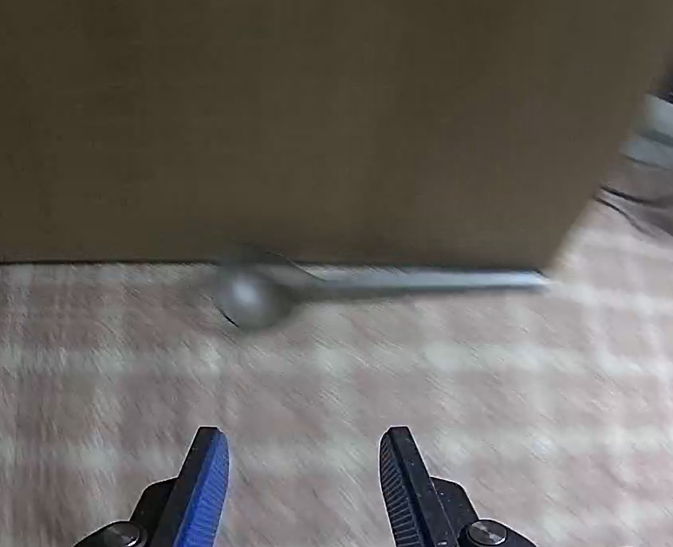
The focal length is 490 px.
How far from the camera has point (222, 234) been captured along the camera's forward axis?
0.676 feet

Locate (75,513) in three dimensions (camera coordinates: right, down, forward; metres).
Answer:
(-0.104, 0.095, 0.159)

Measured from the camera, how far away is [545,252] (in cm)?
22.5

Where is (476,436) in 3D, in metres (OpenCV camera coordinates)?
(0.058, 0.066, 0.189)

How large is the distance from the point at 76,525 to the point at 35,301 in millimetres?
106

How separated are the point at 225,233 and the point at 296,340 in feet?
0.179

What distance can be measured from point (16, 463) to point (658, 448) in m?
0.304

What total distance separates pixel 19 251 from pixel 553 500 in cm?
26.9

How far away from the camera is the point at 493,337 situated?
0.697ft

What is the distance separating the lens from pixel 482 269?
0.234 meters

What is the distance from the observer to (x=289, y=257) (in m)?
0.221

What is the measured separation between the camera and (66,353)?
19.2 cm

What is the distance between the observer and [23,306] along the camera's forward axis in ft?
0.650

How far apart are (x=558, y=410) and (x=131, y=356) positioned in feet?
0.626

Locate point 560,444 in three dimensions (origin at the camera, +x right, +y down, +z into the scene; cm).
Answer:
(10.1, 7.4, 19.2)

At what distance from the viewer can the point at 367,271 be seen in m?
0.229

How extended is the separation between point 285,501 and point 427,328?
0.095 meters

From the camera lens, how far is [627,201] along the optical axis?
27.6 centimetres
